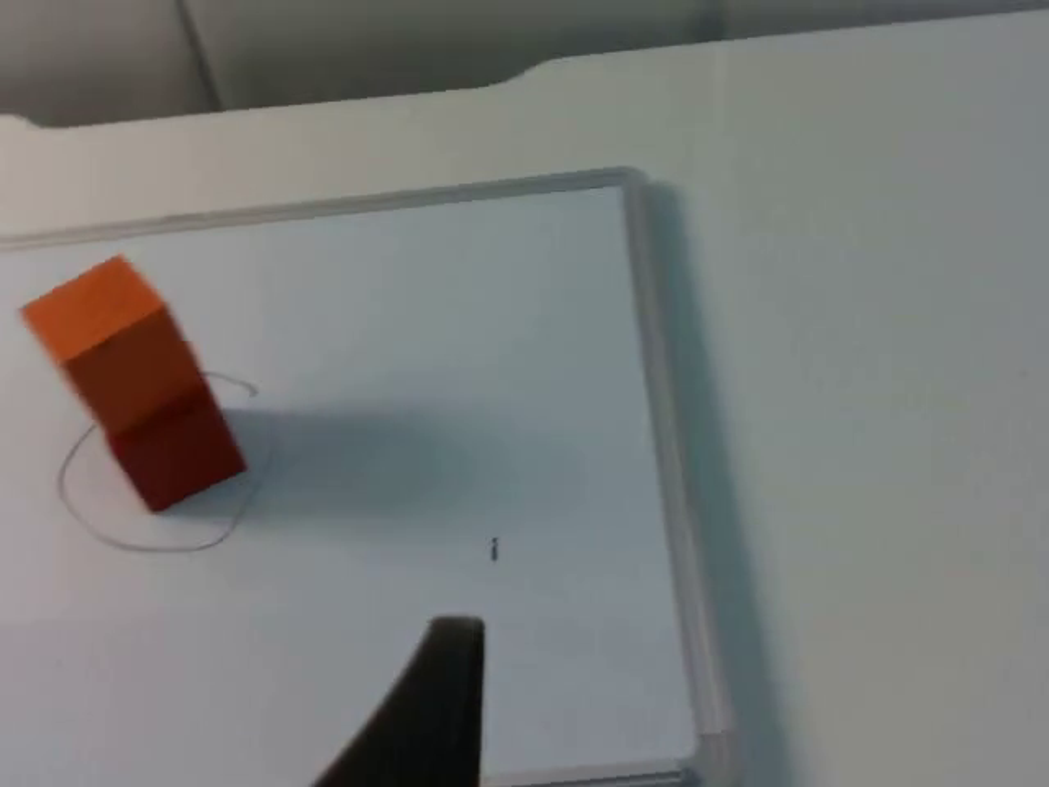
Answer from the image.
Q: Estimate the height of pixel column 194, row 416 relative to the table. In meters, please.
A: 0.053 meters
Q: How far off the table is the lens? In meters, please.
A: 0.379 meters
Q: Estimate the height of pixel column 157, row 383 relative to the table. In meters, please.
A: 0.079 meters
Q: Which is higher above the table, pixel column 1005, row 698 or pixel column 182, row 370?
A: Pixel column 182, row 370
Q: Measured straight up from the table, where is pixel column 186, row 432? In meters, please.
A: 0.047 meters
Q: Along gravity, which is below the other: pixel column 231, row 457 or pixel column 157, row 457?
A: Pixel column 231, row 457
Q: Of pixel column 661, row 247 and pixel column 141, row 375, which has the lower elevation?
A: Pixel column 661, row 247
